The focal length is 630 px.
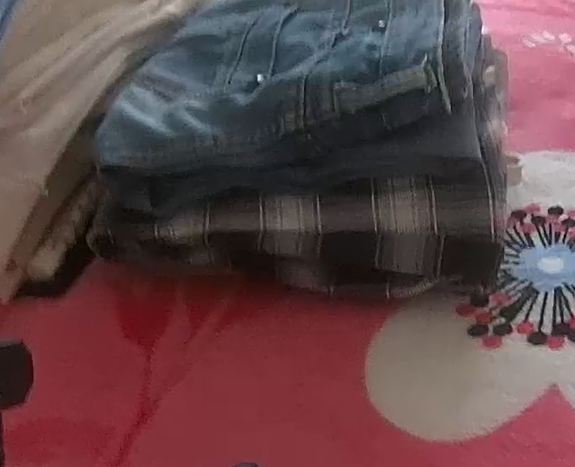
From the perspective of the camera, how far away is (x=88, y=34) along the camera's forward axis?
0.432 metres

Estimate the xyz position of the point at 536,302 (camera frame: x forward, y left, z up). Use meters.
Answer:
(0.329, -0.136, -0.037)

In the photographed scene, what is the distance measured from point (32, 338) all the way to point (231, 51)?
0.225m

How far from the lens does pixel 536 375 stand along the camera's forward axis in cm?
29.1

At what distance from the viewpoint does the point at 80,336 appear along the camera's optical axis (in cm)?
37.8

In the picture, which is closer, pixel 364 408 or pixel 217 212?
pixel 364 408

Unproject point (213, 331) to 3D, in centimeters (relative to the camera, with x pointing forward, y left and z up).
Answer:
(36.0, 4.3, -5.4)

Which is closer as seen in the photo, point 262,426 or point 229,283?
point 262,426

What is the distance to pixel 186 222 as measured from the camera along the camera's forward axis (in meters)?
0.358

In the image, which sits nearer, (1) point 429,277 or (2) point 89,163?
(1) point 429,277

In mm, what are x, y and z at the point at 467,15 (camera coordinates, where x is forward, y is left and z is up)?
(365, -104, 136)

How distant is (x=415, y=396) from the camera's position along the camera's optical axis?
0.976ft

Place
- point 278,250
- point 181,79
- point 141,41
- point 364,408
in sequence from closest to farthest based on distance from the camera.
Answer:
point 364,408, point 278,250, point 181,79, point 141,41

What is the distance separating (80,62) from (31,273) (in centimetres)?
14.4

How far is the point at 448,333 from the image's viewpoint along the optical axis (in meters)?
0.325

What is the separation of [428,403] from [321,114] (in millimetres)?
159

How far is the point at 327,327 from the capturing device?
345 mm

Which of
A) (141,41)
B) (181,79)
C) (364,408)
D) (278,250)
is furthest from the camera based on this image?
(141,41)

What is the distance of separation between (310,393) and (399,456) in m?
0.058

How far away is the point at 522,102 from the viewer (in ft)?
1.634

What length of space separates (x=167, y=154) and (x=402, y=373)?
17.6cm

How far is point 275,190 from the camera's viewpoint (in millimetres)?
352

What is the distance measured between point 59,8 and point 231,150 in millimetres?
171
